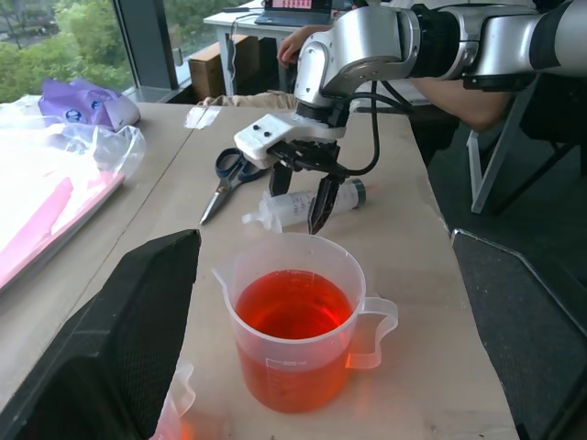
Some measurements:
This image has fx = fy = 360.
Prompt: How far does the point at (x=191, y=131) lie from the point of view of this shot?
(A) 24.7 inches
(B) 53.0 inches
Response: (A) 24.7 inches

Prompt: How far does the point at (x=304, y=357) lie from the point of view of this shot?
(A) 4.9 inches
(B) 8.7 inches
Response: (B) 8.7 inches

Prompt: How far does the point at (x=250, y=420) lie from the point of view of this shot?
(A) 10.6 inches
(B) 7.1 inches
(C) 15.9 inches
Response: (A) 10.6 inches

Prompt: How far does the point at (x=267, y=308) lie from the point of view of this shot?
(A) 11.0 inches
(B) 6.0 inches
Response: (A) 11.0 inches

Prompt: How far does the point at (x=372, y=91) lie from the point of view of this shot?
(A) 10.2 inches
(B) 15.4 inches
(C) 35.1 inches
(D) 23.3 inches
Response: (B) 15.4 inches

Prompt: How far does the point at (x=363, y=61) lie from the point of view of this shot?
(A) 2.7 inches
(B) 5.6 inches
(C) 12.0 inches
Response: (C) 12.0 inches

